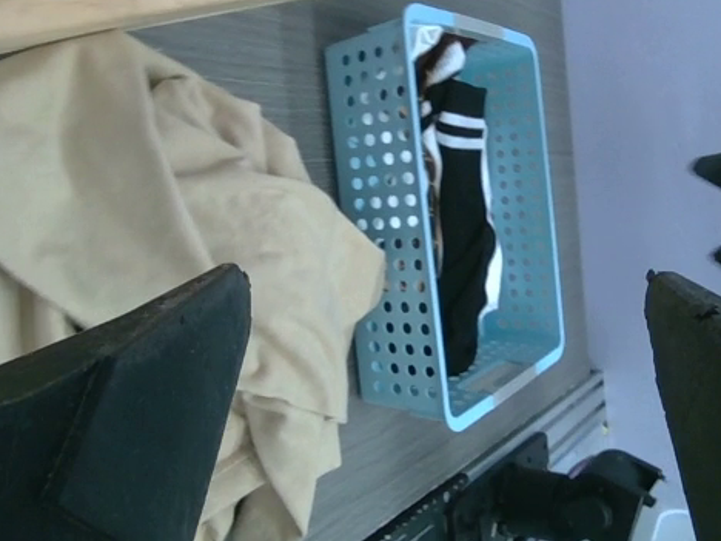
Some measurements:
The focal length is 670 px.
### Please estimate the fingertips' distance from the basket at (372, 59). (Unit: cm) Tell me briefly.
33.0 cm away.

